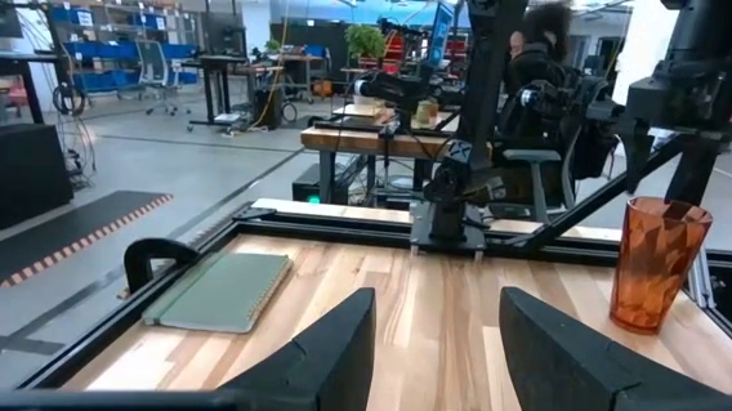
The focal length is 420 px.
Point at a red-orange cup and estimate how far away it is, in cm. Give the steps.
Position in the image: (657, 263)
Edges: (645, 333), (672, 201)
Span in pixels = √((672 − 645)² + (333 − 201)²) = 135 px
Real span ≈ 16.9 cm
Distance = focal length × real span ÷ span in pixels = 420 × 16.9 ÷ 135 = 52.6 cm
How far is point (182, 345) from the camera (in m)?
0.447
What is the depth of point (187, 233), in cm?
271.4
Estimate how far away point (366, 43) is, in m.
2.118
